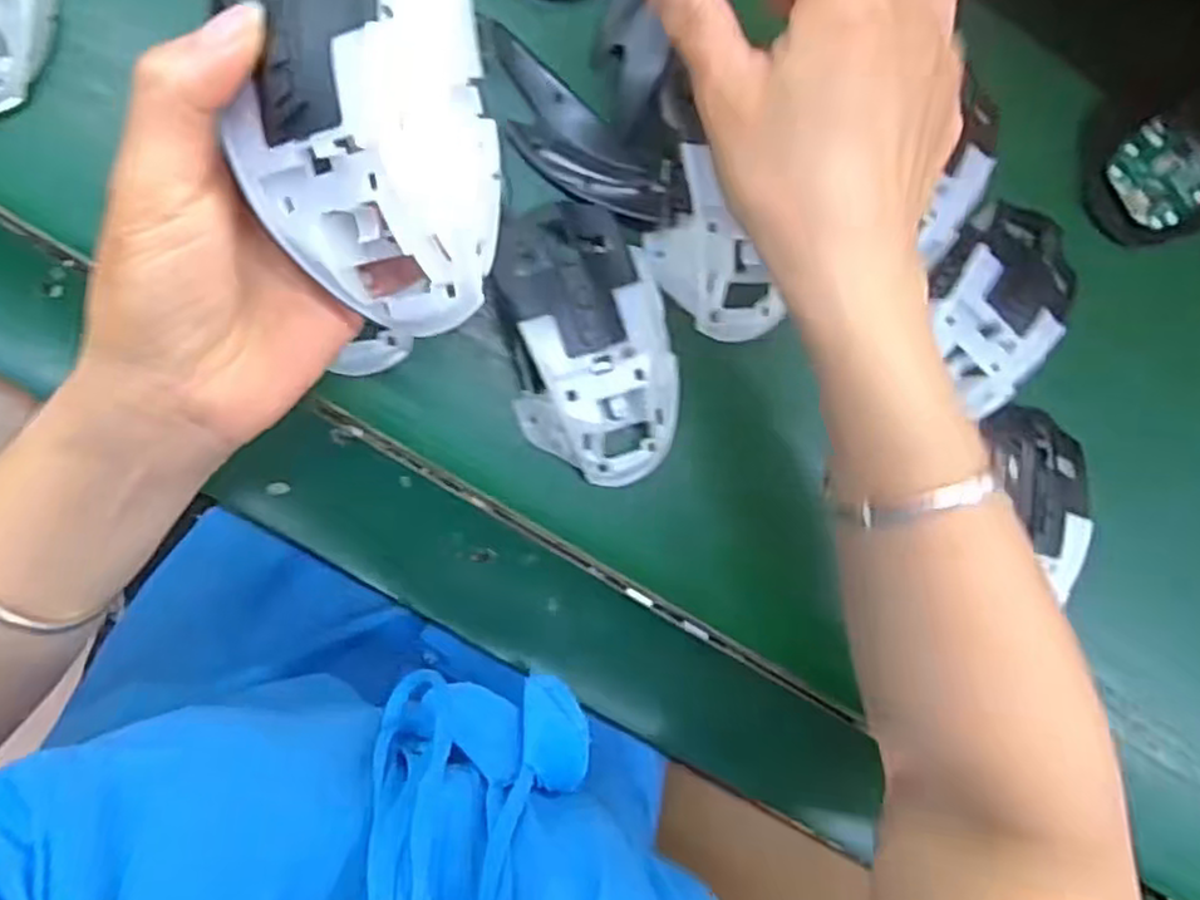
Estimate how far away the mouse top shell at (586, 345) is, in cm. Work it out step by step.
Opposite edges: (556, 201), (616, 487)
Physical size ≈ 11.8 cm
Apparent size = sqrt((616 - 556)^2 + (487 - 201)^2) = 292 px
Focal length ≈ 850 px
Depth = focal length * physical size / apparent size = 850 * 11.8 / 292 = 34.3 cm
